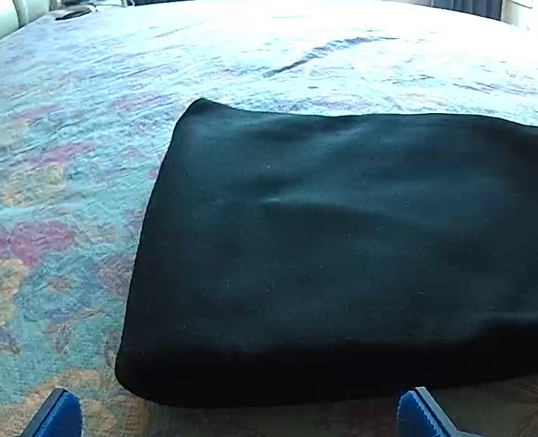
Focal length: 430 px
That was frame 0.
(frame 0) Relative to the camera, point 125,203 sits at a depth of 0.290 metres.
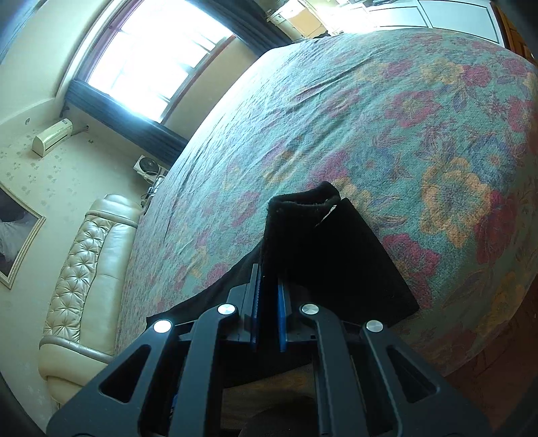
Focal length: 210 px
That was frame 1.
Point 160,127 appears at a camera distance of 2.536 metres.
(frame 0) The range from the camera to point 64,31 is 1.054 metres.
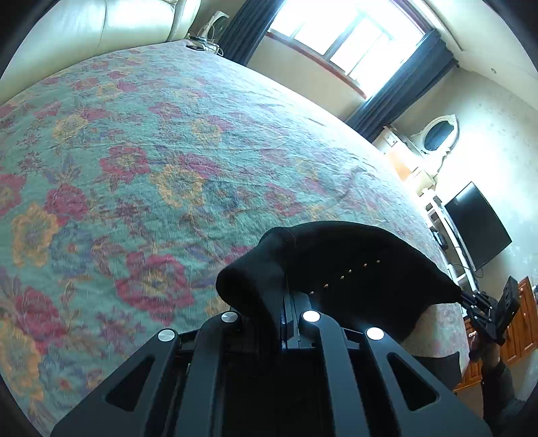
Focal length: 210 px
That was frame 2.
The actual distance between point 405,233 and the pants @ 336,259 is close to 0.645 metres.
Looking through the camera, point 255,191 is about 0.308 metres away.
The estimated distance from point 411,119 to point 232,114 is 3.329 metres.
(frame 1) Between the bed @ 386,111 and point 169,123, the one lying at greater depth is point 169,123.
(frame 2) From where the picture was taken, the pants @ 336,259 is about 0.126 metres away.
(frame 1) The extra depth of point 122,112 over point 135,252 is 0.886 metres.
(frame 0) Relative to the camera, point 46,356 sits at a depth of 0.177 metres.
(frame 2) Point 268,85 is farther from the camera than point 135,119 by 0.618 metres.
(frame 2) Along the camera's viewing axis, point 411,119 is 2.363 metres out.
